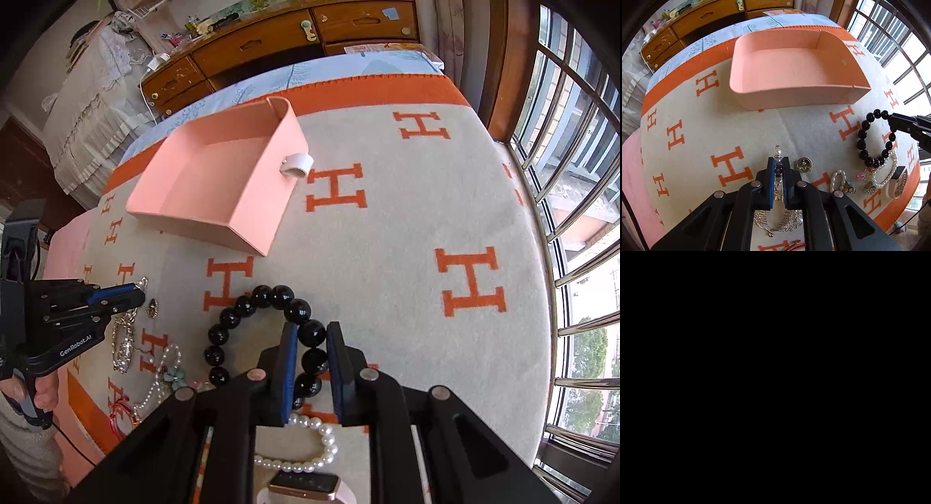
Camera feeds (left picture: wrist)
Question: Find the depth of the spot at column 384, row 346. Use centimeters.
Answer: ~13.0cm

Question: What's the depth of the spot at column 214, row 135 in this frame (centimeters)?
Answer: ~23.0cm

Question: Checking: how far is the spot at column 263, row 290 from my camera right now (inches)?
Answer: ~5.9in

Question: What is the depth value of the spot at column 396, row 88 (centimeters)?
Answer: ~20.1cm

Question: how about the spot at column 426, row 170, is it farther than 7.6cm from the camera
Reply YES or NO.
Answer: YES

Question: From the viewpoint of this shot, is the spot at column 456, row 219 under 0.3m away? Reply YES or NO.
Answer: YES

